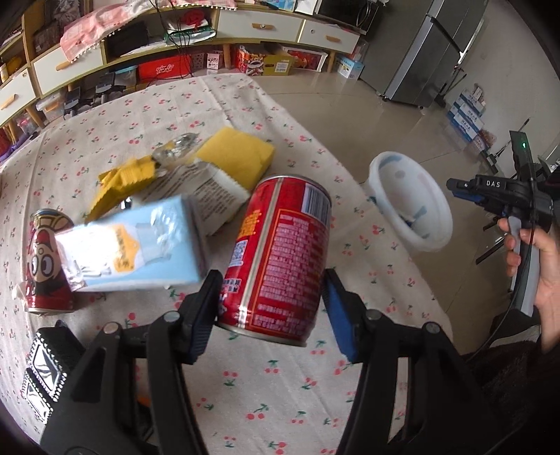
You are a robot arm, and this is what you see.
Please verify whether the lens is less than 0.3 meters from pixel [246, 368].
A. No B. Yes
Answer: B. Yes
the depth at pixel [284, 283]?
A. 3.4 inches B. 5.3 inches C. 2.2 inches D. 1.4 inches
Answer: A. 3.4 inches
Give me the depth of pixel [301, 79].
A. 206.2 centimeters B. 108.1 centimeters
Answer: B. 108.1 centimeters
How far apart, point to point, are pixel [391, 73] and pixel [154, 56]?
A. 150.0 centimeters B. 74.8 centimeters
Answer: A. 150.0 centimeters
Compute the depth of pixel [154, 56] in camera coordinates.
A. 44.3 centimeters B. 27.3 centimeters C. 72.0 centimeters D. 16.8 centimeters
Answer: C. 72.0 centimeters
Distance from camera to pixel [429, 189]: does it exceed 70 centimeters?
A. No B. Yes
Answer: A. No
